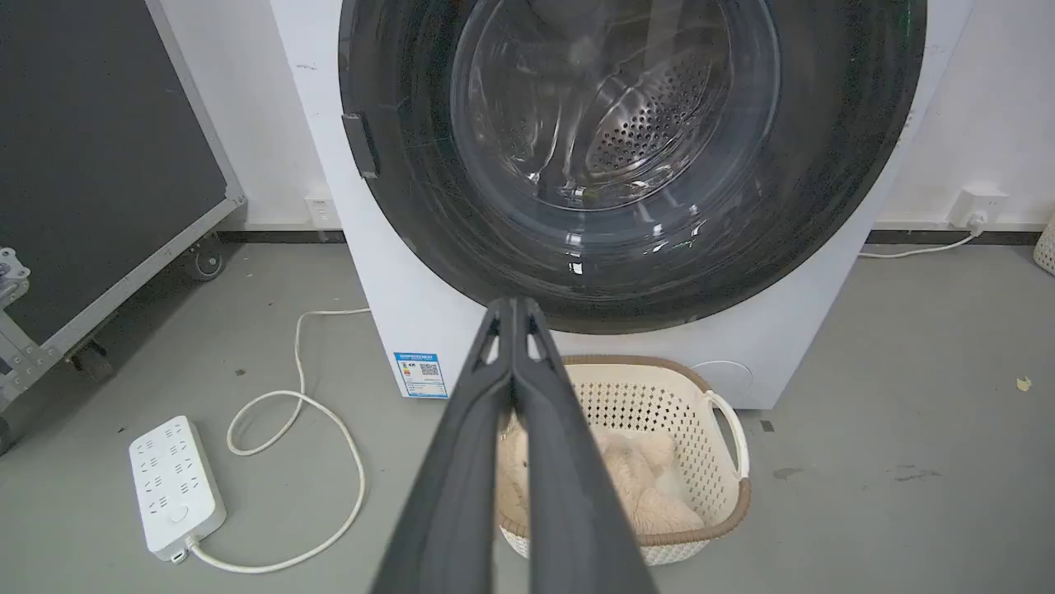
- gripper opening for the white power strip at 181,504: 11.2 cm
